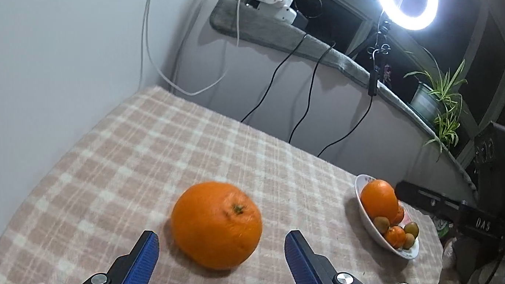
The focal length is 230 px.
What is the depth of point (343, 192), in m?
0.35
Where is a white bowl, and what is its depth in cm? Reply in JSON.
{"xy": [361, 180], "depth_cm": 34.1}
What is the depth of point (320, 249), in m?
0.24
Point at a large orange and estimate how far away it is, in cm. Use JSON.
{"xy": [217, 226], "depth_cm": 15.1}
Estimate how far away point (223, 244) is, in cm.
15.0
